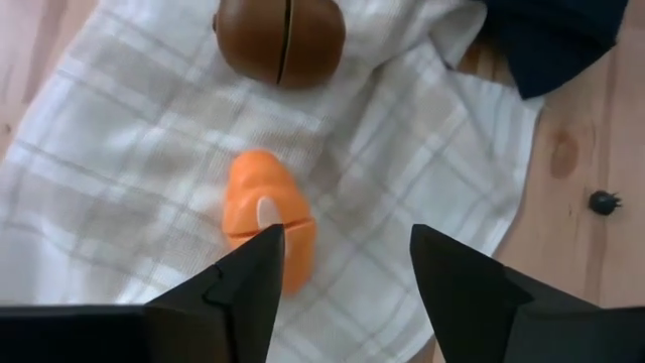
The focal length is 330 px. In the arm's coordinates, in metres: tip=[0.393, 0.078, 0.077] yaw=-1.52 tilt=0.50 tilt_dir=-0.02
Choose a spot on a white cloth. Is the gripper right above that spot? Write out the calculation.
White cloth: pixel (120, 151)
Where the gripper would land: (336, 238)
Gap right in the picture ≈ -0.113 m
Gap up in the picture ≈ 0.044 m
Picture right, in the arm's axes = (cos(yaw), sin(yaw)) = (cos(-1.52), sin(-1.52)) = (0.051, -0.999)
Picture up, in the arm's axes = (-sin(yaw), cos(yaw)) = (0.999, 0.051)
Move = gap right · picture right + gap up · picture up = -0.113 · (0.051, -0.999) + 0.044 · (0.999, 0.051) = (0.038, 0.115) m
Target = tip + move = (0.393, 0.078) + (0.038, 0.115) = (0.431, 0.193) m
Distance to move = √(0.038² + 0.115²) = 0.121 m
Lined up (within 0.02 m)? 0.121 ≥ 0.02, so no
